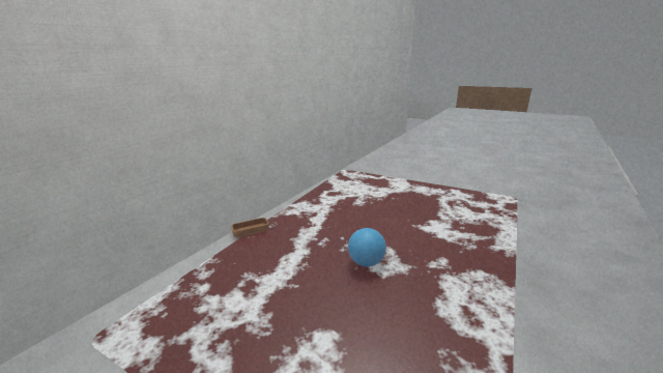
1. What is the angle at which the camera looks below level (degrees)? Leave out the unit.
23
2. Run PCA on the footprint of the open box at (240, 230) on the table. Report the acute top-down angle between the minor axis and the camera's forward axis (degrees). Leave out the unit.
25
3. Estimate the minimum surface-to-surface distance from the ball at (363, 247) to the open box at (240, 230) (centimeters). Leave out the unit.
17.1
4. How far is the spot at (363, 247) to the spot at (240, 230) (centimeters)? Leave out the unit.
23.2
